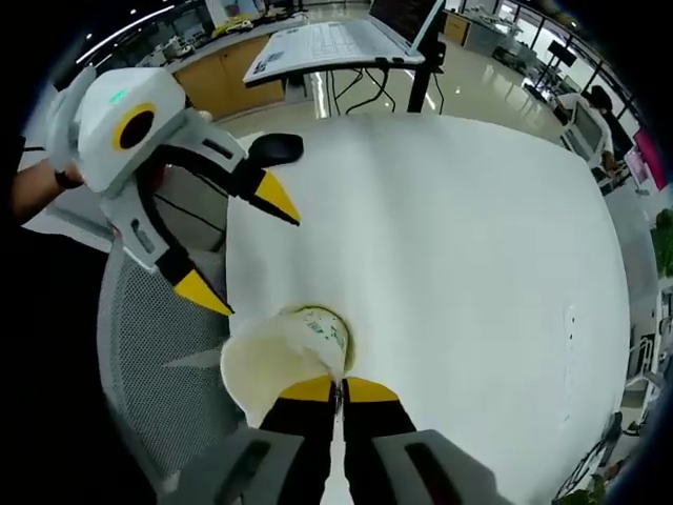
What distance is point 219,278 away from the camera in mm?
298

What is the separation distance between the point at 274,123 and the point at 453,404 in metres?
1.820

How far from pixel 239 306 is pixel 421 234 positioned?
0.273 m

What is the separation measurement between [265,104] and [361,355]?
6.373 ft

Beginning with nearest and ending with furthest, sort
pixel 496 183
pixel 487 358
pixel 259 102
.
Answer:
1. pixel 487 358
2. pixel 496 183
3. pixel 259 102

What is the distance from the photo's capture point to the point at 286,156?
12.62 inches

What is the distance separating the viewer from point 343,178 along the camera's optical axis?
31.9cm

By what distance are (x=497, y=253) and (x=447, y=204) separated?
0.114 meters

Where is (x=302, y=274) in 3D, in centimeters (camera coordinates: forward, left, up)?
(28.6, 4.6, -0.7)

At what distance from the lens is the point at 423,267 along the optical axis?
0.282 meters

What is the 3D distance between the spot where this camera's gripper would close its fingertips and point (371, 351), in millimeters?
144

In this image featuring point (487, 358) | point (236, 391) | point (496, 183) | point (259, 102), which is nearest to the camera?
point (236, 391)

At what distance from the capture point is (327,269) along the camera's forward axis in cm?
28.6

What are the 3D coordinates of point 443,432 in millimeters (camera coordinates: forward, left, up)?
(225, -151, -236)

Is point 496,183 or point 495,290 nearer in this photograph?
point 495,290

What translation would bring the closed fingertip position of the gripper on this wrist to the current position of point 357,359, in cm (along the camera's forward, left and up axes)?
(13.1, -1.3, -5.7)

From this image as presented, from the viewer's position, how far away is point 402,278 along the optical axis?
280mm

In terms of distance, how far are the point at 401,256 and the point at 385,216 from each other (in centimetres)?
6.2

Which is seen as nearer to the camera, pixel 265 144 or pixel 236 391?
pixel 236 391

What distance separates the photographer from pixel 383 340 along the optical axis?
262mm

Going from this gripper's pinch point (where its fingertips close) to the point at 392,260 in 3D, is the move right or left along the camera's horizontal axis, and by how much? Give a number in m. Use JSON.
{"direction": "right", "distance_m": 0.061}

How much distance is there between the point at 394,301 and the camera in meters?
0.273

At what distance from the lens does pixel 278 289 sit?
11.12 inches

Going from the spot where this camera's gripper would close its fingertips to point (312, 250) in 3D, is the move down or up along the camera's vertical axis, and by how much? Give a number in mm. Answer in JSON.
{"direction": "up", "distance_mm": 79}

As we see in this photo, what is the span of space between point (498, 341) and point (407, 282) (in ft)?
0.577

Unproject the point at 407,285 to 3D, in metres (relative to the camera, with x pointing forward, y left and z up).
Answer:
(0.277, -0.091, -0.022)
